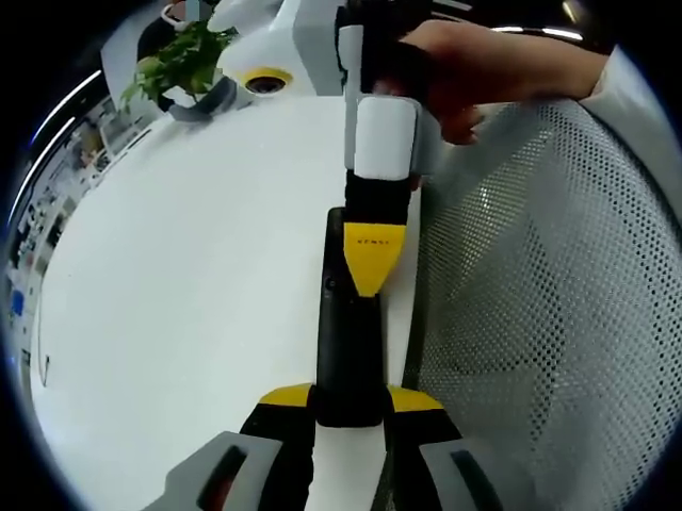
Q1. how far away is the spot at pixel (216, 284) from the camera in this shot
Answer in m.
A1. I'd say 0.160 m.

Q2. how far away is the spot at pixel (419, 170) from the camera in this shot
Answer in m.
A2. I'd say 0.076 m.

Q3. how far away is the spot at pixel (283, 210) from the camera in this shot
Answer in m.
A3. I'd say 0.196 m.

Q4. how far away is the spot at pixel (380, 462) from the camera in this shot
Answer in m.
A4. I'd say 0.101 m.

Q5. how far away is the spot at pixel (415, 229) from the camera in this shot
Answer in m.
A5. I'd say 0.181 m.

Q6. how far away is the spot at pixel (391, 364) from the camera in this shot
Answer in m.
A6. I'd say 0.132 m.

